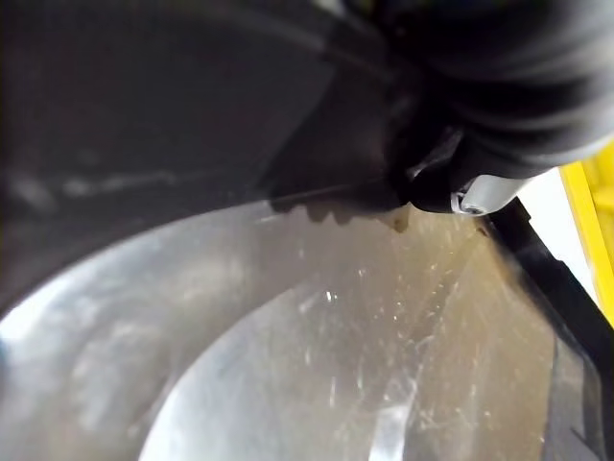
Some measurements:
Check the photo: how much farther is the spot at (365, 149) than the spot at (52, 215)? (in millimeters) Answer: 33 millimetres
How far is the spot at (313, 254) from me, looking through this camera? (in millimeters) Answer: 92 millimetres
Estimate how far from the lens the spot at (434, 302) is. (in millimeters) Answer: 113 millimetres
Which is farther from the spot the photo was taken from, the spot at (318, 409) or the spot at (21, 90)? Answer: the spot at (318, 409)
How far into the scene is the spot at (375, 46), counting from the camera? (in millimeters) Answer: 69 millimetres
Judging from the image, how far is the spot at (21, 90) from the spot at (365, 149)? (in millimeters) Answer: 78 millimetres
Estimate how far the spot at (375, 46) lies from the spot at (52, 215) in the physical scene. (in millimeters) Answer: 78 millimetres
